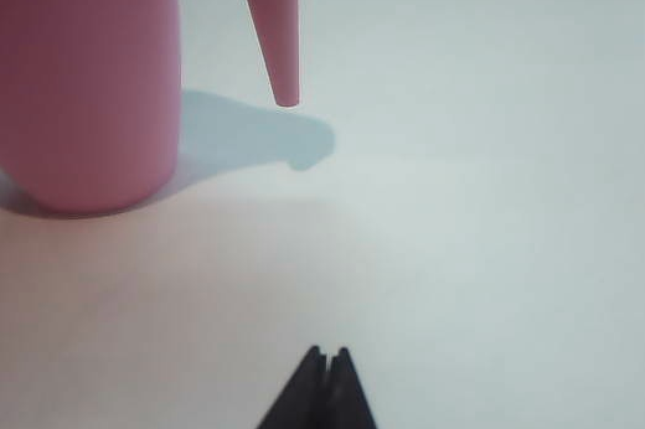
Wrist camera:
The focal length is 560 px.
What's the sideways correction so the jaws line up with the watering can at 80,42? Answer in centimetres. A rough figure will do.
left 13 centimeters
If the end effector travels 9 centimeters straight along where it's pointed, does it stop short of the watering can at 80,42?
yes
